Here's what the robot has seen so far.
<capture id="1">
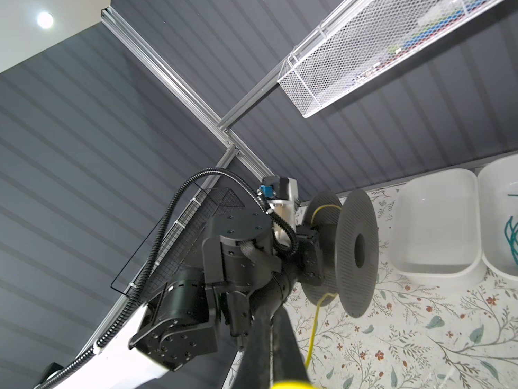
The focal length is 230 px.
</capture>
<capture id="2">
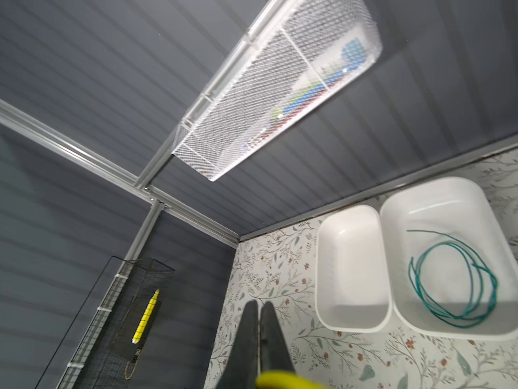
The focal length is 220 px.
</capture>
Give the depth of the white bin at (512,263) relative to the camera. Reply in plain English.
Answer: The depth of the white bin at (512,263) is 289 millimeters.
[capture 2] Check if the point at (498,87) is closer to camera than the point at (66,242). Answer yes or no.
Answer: yes
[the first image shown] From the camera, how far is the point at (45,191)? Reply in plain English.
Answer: The point at (45,191) appears at a camera distance of 617 millimeters.
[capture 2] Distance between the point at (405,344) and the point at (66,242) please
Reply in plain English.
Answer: Going straight from the point at (405,344) to the point at (66,242) covers 868 millimeters.
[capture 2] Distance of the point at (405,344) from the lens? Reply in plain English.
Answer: The estimated depth of the point at (405,344) from the camera is 385 millimeters.
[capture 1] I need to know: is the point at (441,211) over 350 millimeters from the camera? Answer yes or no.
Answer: yes
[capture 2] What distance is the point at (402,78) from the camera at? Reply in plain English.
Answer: Looking through the camera, the point at (402,78) is about 380 millimeters away.
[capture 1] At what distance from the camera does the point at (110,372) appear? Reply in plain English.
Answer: The distance between the lens and the point at (110,372) is 263 millimeters.
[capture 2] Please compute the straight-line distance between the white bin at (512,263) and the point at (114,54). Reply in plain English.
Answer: The point at (114,54) lies at a distance from the white bin at (512,263) of about 743 millimeters.
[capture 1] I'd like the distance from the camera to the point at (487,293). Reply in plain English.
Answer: Measured from the camera, the point at (487,293) is 385 millimeters away.
